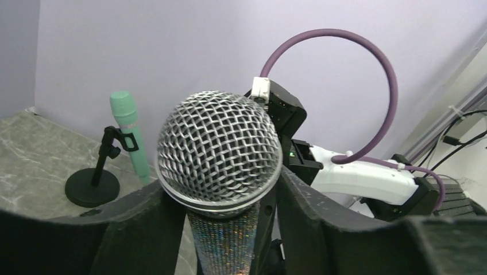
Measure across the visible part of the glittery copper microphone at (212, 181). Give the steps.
Actual size: about 4.6 cm
Edges: (155, 164), (262, 197)
Size in the image = sqrt((262 - 155)^2 + (197 - 164)^2) = 112 px
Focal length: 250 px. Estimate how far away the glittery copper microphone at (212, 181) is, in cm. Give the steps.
Depth = focal length * actual size / size in the image = 250 * 4.6 / 112 = 10.3 cm
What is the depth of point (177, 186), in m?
0.10
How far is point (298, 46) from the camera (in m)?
0.60
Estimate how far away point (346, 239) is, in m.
0.05
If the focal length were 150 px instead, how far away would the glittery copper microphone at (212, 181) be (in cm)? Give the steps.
Depth = focal length * actual size / size in the image = 150 * 4.6 / 112 = 6.2 cm
